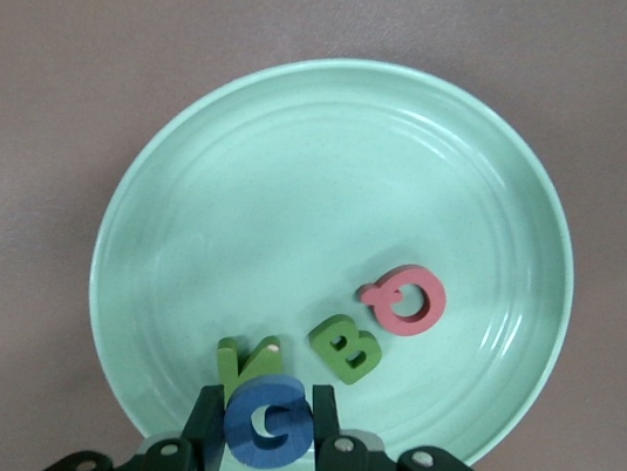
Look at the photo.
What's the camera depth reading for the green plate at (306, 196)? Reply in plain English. 194 mm or so.
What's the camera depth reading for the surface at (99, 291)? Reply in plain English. 176 mm or so.
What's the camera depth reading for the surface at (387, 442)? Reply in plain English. 219 mm or so.
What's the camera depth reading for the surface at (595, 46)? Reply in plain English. 193 mm or so.
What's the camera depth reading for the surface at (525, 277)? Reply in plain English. 200 mm or so.
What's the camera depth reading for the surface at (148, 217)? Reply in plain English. 183 mm or so.
